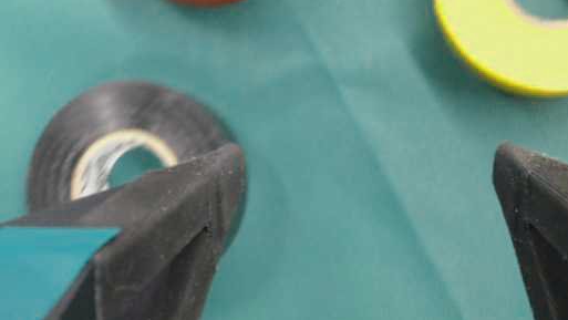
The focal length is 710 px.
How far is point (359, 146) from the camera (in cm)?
23.8
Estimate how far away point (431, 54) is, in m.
0.237
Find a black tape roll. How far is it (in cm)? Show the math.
Location: (114, 116)
Edge pixels: (32, 161), (199, 103)
Apparent span = √((199 − 32)² + (161 − 103)²) = 177 px
Physical span ≈ 5.9 cm
Distance = focal length × physical span / apparent span = 710 × 5.9 / 177 = 23.7 cm
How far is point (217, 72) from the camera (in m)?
0.245
